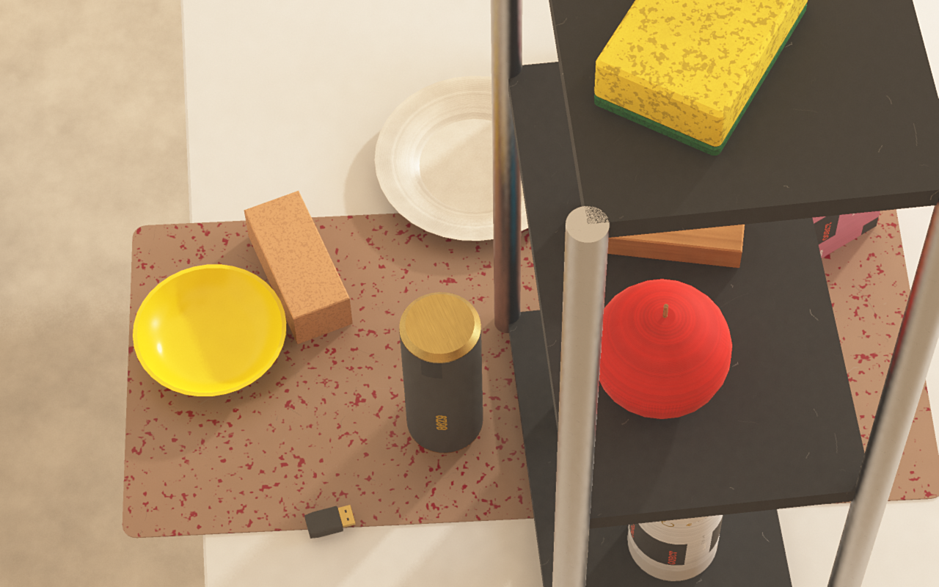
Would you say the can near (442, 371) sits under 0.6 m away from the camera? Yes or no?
No
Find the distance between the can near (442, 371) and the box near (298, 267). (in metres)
Close to 0.2 m.
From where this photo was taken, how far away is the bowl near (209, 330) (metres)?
I'd say 1.6 m.
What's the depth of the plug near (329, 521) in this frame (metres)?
The camera is 1.6 m from the plug near (329, 521).
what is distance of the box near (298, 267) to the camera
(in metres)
The camera is 1.6 m from the box near (298, 267).
